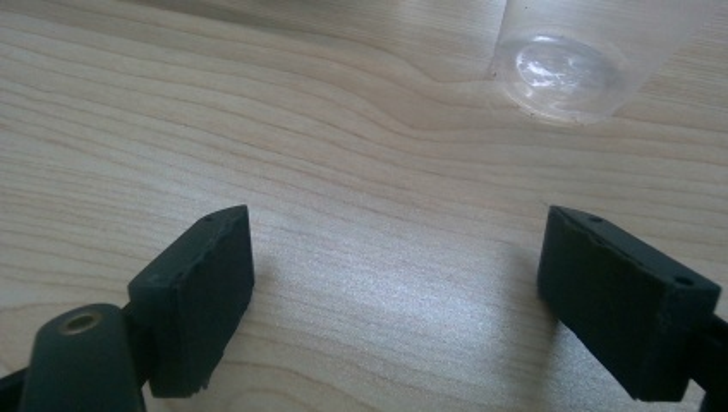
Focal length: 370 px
Which lies at the greater depth: the spot at pixel <205, 139> or the spot at pixel <242, 337>? Answer in JSON. Answer: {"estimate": "spot at pixel <205, 139>"}
between the spot at pixel <643, 145> and the spot at pixel <126, 297> which is further from camera
Answer in JSON. Answer: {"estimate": "spot at pixel <643, 145>"}
The spot at pixel <79, 282> — depth, in centimeters? No need to be exact. Answer in JSON. Answer: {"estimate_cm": 10}
Depth to the spot at pixel <368, 96>, please. Use centimeters. No need to be exact. Answer in JSON. Answer: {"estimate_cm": 14}
The spot at pixel <507, 143> is how far from the camera, in centimeters? No need to be exact. Answer in JSON. Answer: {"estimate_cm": 13}
For the log: distance between the spot at pixel <507, 143> and the spot at pixel <242, 337>, in centimeters? No need to be exact. Answer in JSON. Answer: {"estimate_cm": 10}
